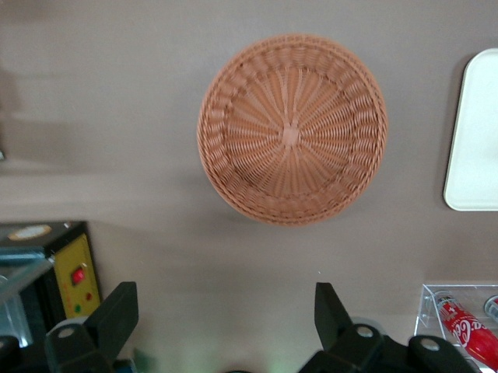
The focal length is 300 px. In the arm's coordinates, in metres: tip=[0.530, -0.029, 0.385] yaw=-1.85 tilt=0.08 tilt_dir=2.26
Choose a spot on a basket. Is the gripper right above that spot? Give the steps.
Basket: pixel (292, 128)
Spot straight below the gripper: (253, 170)
Offset right in the image ≈ 0.067 m
Offset up in the image ≈ 0.071 m
Image right, in the arm's axes = (cos(yaw), sin(yaw)) = (cos(-1.85), sin(-1.85)) = (-0.276, -0.961)
Image up, in the arm's axes = (-sin(yaw), cos(yaw)) = (0.961, -0.276)
Move = offset right × image right + offset up × image up = 0.067 × (-0.276, -0.961) + 0.071 × (0.961, -0.276) = (0.050, -0.084) m
New position = tip + move = (0.530, -0.029) + (0.050, -0.084) = (0.580, -0.113) m
Distance to move = √(0.050² + (-0.084)²) = 0.098 m
Lined up (within 0.02 m)? 0.098 ≥ 0.02, so no
